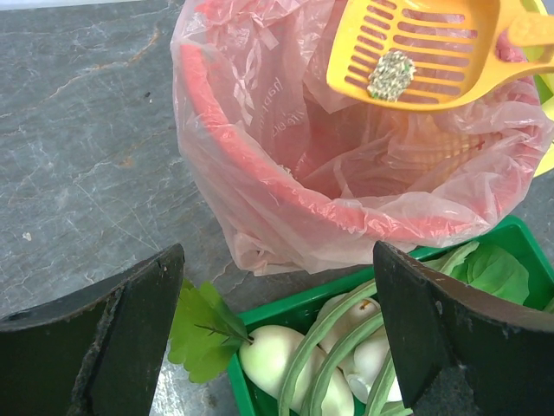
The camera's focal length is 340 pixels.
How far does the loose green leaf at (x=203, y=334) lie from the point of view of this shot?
It's about 249 mm away.
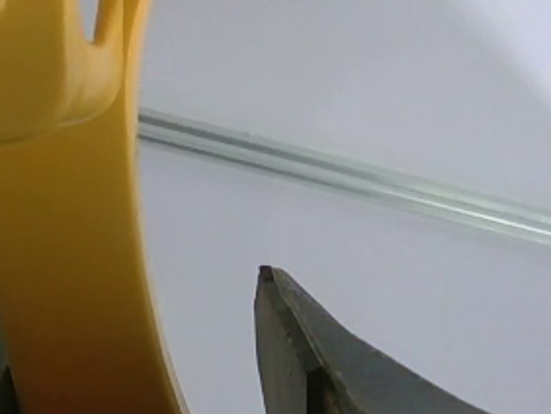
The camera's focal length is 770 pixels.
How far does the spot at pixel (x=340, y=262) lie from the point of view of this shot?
It's about 837 mm away.
